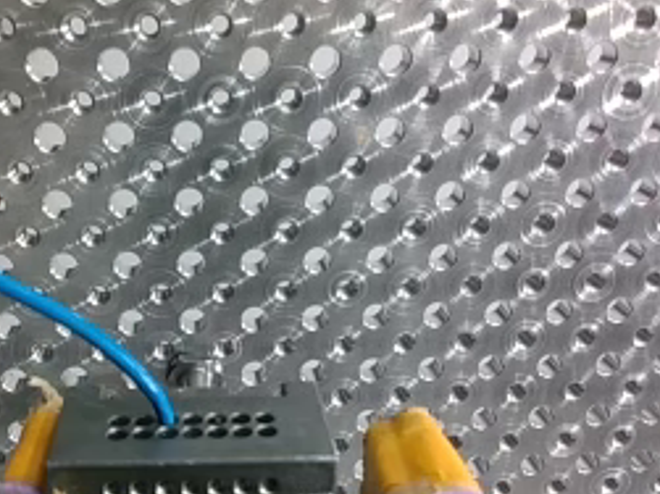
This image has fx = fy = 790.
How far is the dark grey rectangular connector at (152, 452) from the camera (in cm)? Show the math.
Physical size ≈ 5.2 cm
Opposite edges: (51, 454), (332, 451)
Apparent size = √((332 − 51)² + (454 − 451)²) = 281 px
Depth = focal length × physical size ÷ apparent size = 790 × 5.2 ÷ 281 = 14.6 cm
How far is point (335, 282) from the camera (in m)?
0.25
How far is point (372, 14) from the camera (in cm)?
21.9
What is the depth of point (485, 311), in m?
0.26
